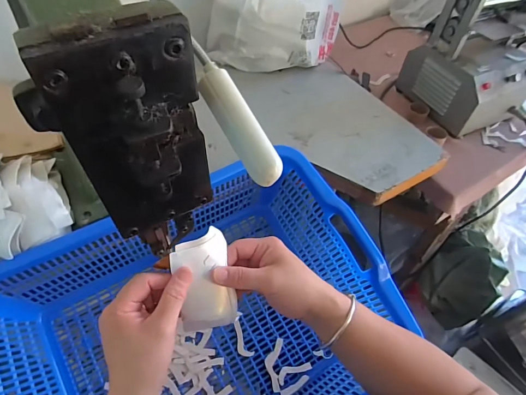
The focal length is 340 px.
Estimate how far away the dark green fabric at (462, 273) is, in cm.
99.1
